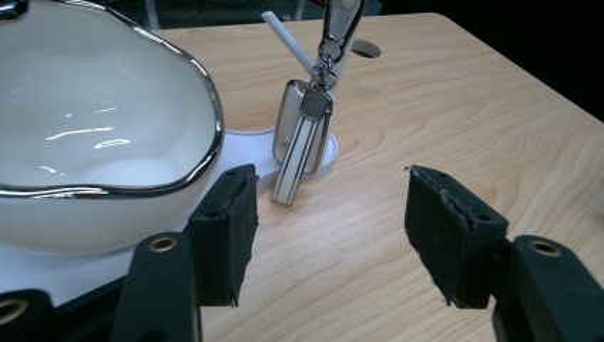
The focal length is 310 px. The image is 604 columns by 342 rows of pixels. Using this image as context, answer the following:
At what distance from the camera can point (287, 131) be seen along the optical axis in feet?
0.742

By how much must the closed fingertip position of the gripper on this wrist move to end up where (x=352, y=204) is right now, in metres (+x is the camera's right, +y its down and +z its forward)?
(0.032, 0.020, 0.141)

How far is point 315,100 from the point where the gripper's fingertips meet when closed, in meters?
0.100

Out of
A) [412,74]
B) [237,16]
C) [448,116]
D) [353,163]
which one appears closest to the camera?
[353,163]

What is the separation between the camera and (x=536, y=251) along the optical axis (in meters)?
0.062

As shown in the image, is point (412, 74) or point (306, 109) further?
point (412, 74)

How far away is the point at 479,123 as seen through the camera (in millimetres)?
366

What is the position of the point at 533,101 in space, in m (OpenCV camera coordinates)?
(0.322, -0.097, 0.427)

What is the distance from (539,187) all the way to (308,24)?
0.350 m

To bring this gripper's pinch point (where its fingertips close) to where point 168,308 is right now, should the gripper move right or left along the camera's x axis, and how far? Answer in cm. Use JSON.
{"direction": "left", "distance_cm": 3.1}

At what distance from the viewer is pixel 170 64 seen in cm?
19.4

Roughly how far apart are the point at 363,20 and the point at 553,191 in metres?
0.353

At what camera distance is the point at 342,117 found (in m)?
0.324

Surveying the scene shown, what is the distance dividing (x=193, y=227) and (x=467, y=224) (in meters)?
0.063

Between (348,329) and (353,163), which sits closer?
(348,329)

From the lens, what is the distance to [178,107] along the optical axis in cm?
21.4

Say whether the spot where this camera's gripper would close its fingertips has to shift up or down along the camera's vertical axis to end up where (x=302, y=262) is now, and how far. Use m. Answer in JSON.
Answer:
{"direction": "down", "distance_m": 0.056}

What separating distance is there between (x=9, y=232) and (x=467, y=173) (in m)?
0.336

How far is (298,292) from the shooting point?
201 mm

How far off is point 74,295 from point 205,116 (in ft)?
0.403

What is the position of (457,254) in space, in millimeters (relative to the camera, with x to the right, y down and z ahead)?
(37, 20, 73)

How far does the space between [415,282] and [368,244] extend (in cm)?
4.2

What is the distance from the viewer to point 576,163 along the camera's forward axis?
353mm

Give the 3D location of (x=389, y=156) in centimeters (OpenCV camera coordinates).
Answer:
(8.5, -1.5, 30.0)

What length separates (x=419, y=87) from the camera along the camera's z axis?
0.391 meters

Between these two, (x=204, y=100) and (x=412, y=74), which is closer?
(x=204, y=100)

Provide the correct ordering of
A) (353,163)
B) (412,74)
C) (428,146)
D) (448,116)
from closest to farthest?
(353,163) → (428,146) → (448,116) → (412,74)
